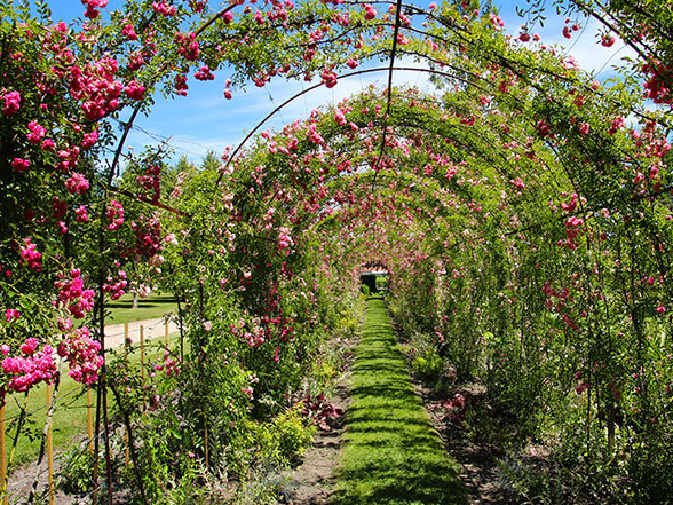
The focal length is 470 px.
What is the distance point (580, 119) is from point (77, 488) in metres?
4.89

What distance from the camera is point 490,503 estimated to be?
3939mm

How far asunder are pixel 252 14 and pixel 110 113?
1491mm

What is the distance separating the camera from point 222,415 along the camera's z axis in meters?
3.72

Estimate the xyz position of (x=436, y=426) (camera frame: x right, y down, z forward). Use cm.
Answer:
(129, 223, 587)

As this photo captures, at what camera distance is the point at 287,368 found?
18.8 feet

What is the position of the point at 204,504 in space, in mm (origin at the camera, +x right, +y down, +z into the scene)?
(-899, 1724, 3214)

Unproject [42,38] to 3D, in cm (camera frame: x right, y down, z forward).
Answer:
(-119, -87, 200)

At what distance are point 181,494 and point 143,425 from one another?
0.55m

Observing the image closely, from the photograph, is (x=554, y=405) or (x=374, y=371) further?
(x=374, y=371)

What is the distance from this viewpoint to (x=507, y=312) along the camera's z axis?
5.41 meters

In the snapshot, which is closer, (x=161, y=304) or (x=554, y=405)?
(x=554, y=405)

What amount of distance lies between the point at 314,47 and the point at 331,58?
0.55 ft

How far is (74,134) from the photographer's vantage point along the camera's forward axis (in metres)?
2.12

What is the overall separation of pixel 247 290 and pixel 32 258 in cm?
345

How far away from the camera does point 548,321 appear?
4.09m

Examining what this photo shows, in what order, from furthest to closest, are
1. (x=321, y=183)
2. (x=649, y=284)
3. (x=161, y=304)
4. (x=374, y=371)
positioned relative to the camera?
(x=161, y=304) → (x=374, y=371) → (x=321, y=183) → (x=649, y=284)

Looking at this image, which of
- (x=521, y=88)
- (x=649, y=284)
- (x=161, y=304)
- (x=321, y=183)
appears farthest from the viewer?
(x=161, y=304)

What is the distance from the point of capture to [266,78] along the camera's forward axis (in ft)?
12.5

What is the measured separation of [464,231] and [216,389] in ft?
15.5

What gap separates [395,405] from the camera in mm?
6670

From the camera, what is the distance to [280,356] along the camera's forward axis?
575 cm
